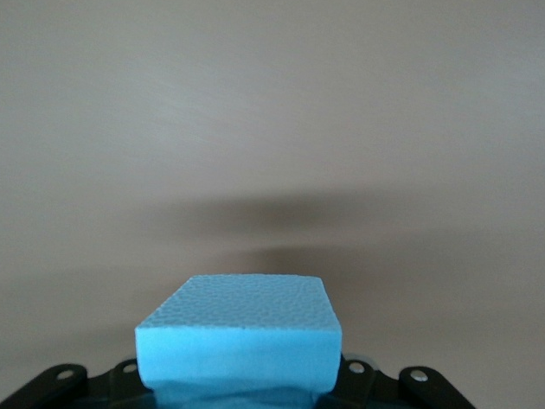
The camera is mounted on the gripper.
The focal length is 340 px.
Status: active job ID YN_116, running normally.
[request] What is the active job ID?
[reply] YN_116
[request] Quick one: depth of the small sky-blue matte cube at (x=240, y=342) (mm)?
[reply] I'd estimate 95 millimetres.
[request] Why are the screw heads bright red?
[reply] They aren't; they're silver-grey.
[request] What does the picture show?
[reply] A light blue, foam-like block sits between black mechanical parts in front of a plain greyish surface.
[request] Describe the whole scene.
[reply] A light blue block with a textured top is at the bottom of the view, with black parts with screw heads on either side. Behind it is a plain, greyish-beige surface with soft, blurry shadows. Nothing else stands out.
